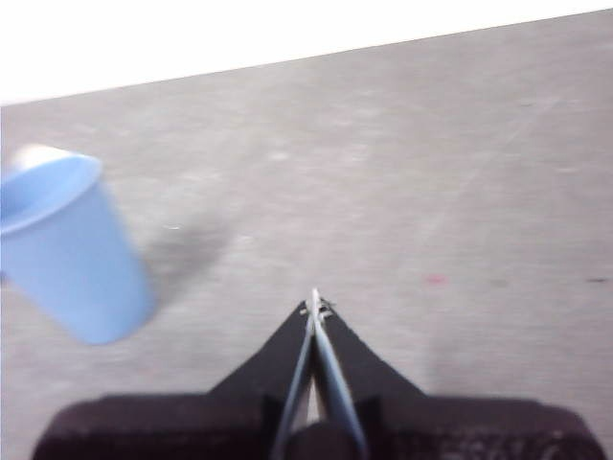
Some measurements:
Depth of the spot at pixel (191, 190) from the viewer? 43.6 centimetres.
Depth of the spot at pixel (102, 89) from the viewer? 82.4 centimetres.
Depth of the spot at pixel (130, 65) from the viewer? 78.2 centimetres.
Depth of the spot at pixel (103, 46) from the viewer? 76.7 centimetres.
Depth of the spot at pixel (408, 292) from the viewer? 26.9 centimetres.
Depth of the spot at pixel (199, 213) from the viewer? 39.8 centimetres.
